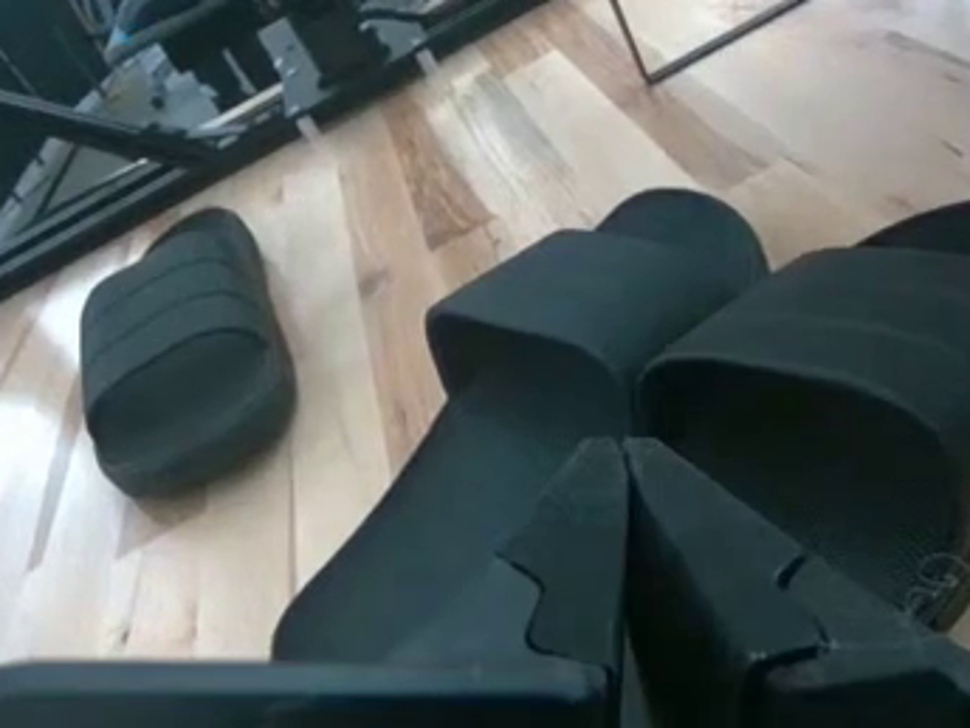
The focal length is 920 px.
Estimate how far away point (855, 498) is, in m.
0.223
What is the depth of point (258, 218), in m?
0.642
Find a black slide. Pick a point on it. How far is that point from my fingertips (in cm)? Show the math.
Where the fingertips would meet: pixel (622, 473), depth ≈ 10.9 cm
Black slide: pixel (181, 342), depth ≈ 42.5 cm
Forward = object depth − fingertip depth = 42.5 − 10.9 = 31.6 cm
Right of the fingertips ≈ -17.4 cm
Down from the fingertips ≈ -0.6 cm
Total distance = √(forward² + right² + down²) = √(31.6² + (-17.4)² + (-0.6)²) = 36.1 cm
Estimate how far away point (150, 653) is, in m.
0.346
